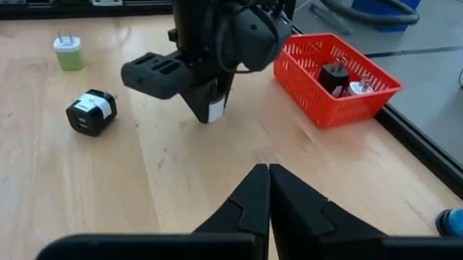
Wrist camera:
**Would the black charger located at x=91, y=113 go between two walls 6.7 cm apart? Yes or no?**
Yes

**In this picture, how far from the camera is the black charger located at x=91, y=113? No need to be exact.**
29 cm

